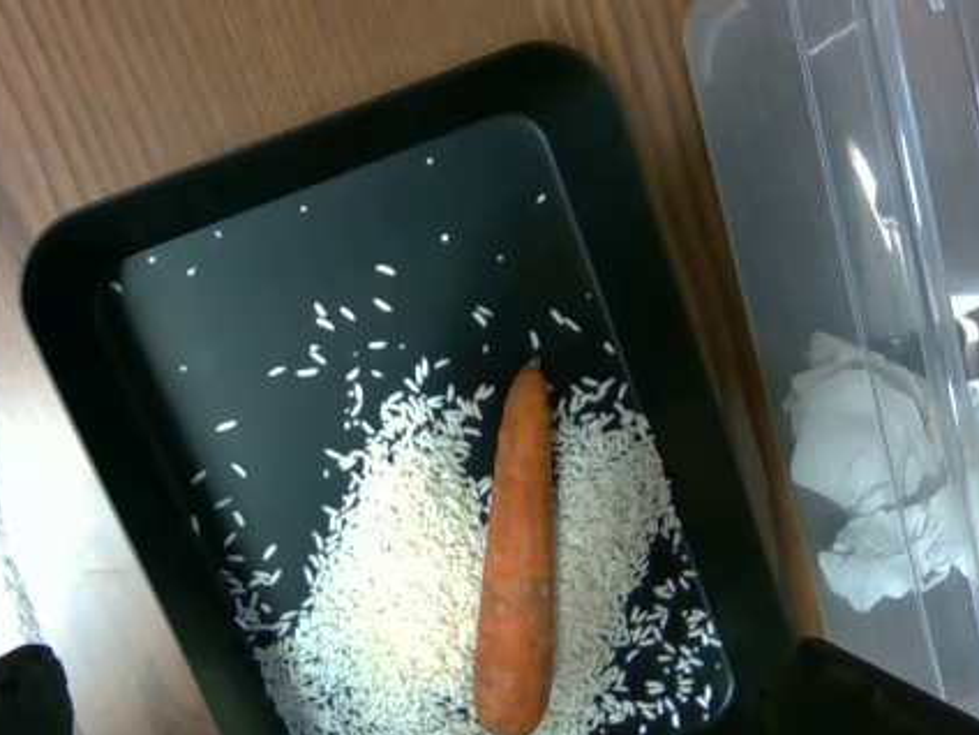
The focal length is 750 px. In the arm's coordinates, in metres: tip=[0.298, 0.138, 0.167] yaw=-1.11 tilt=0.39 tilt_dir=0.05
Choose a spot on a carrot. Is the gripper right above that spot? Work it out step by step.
Carrot: at (518, 581)
Spot straight below the gripper: (329, 462)
Error right in the picture ~ 0.063 m
Error up in the picture ~ -0.037 m
Picture right, in the arm's axes = (cos(yaw), sin(yaw)) = (cos(-1.11), sin(-1.11)) = (0.445, -0.896)
Picture up, in the arm's axes = (-sin(yaw), cos(yaw)) = (0.896, 0.445)
Move = error right * picture right + error up * picture up = 0.063 * (0.445, -0.896) + (-0.037) * (0.896, 0.445) = (-0.005, -0.073) m
Goal = tip + move = (0.298, 0.138) + (-0.005, -0.073) = (0.293, 0.065) m
Distance to move = sqrt((-0.005)**2 + (-0.073)**2) = 0.073 m
Lined up (within 0.02 m)? 0.073 >= 0.02, so no
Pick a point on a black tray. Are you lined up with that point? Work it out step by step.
Black tray: at (181, 276)
Spot straight below the gripper: (329, 462)
Error right in the picture ~ -0.050 m
Error up in the picture ~ 0.064 m
Picture right, in the arm's axes = (cos(yaw), sin(yaw)) = (cos(-1.11), sin(-1.11)) = (0.445, -0.896)
Picture up, in the arm's axes = (-sin(yaw), cos(yaw)) = (0.896, 0.445)
Move = error right * picture right + error up * picture up = -0.050 * (0.445, -0.896) + 0.064 * (0.896, 0.445) = (0.035, 0.073) m
Goal = tip + move = (0.298, 0.138) + (0.035, 0.073) = (0.333, 0.211) m
Distance to move = sqrt(0.035**2 + 0.073**2) = 0.081 m
Lined up (within 0.02 m)? 0.081 >= 0.02, so no
